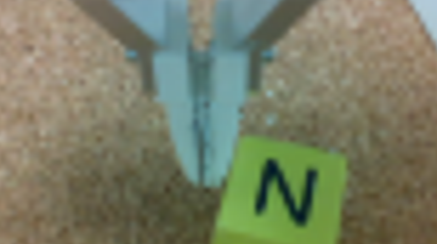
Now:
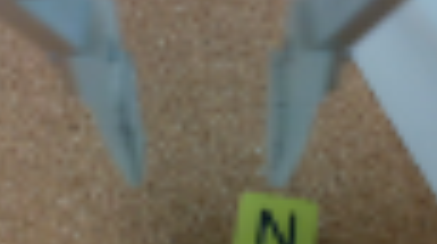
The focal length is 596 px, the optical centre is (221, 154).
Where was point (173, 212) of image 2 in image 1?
[146, 163]
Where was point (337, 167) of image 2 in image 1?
[376, 122]
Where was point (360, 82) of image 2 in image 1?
[412, 19]
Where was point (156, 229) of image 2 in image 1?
[120, 183]
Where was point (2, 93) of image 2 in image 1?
out of view
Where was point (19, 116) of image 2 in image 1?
out of view
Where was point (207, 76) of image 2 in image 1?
out of view
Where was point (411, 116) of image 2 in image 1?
out of view
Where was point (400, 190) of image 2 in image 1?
out of view
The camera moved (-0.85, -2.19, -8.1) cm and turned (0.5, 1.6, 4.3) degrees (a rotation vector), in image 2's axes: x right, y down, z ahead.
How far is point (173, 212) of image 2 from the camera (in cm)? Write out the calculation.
In image 1: (146, 163)
Lens distortion: small
Corrected for the turn = (146, 163) rotated by (-0.5, -1.6, -4.3) degrees = (130, 174)
Parallax in x = 130 - 173 = -43 px
Pixels from centre = 130 - 221 = -91 px
Depth = (focal length * move right - pixels from centre * move ahead) / parallax = (596 * (-0.85) - (-91) * (-8.1)) / (-43) = (-506.6 - 737.1) / (-43) = -1243.7 / (-43) = 28.9 cm
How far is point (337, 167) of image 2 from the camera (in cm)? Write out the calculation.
In image 1: (376, 122)
Lens distortion: small
Corrected for the turn = (376, 122) rotated by (-0.5, -1.6, -4.3) degrees = (356, 117)
Parallax in y = 117 - 167 = -50 px
Pixels from centre = 117 - 154 = -37 px
Depth = (focal length * move down - pixels from centre * move ahead) / parallax = (596 * (-2.19) - (-37) * (-8.1)) / (-50) = (-1305.24 - 299.7) / (-50) = -1604.94 / (-50) = 32.1 cm
